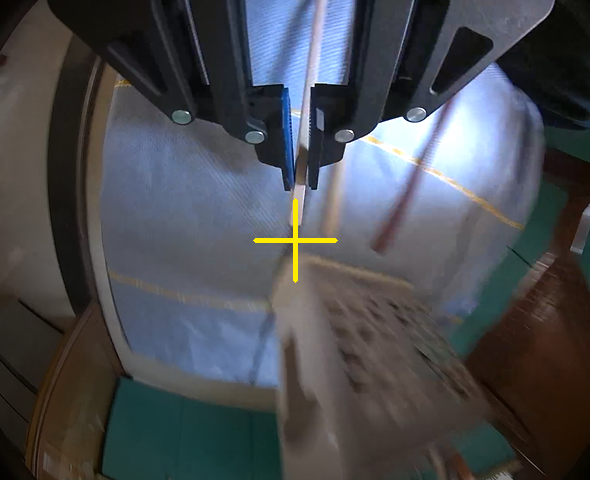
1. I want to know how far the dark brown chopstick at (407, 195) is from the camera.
17.6 centimeters.
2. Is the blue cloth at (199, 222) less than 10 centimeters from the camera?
No.
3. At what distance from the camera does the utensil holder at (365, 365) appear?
11.0 centimeters.
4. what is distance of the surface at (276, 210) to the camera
17.1 centimeters.
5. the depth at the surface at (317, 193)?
16.9 centimeters.
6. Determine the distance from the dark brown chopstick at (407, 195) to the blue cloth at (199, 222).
16.5 centimeters.
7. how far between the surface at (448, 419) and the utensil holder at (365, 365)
6.3 centimeters.
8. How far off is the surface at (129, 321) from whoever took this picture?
20.9 centimeters.
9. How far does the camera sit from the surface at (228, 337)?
23.1 centimeters.
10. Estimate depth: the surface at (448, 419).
7.9 centimeters.
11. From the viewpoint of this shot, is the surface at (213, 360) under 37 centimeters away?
Yes.
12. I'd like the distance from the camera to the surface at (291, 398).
11.1 centimeters.
